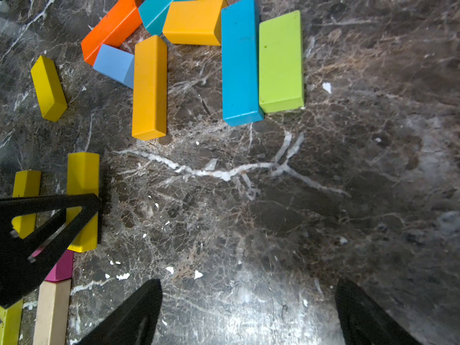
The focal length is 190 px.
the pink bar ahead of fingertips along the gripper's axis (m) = 0.077
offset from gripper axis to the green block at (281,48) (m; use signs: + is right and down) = 0.023, -0.103
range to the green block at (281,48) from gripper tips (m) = 0.143
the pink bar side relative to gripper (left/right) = left
